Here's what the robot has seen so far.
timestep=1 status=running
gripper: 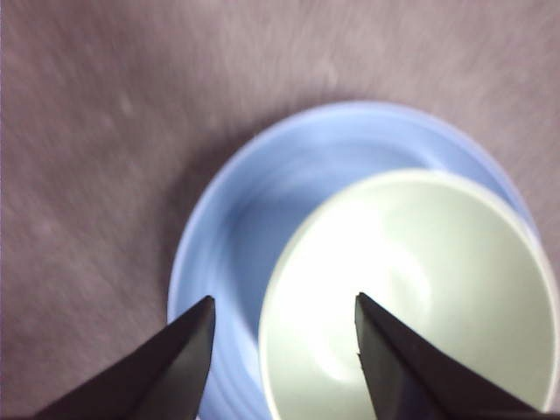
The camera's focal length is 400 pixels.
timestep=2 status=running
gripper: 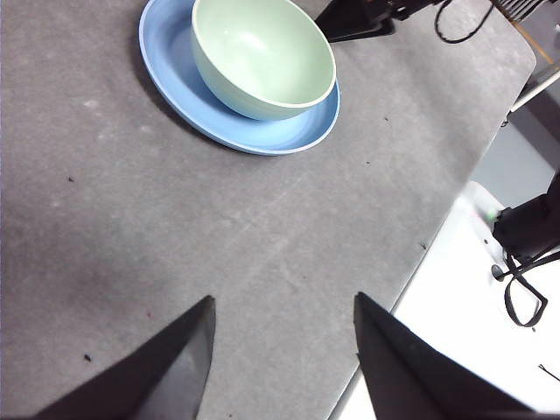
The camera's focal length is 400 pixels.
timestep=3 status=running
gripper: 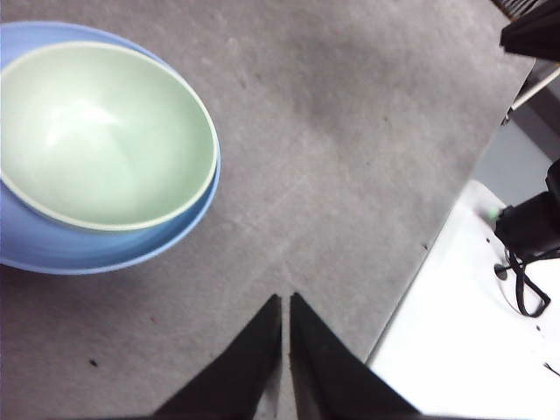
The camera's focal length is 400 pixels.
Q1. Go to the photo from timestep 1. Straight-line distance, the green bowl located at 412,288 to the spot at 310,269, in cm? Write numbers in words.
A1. Six centimetres.

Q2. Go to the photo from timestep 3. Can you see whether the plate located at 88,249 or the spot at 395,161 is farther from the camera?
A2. The spot at 395,161.

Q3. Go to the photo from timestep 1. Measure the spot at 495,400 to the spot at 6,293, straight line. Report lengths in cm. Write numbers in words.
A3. Twenty centimetres.

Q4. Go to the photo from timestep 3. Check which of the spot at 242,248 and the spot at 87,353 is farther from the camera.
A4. The spot at 242,248.

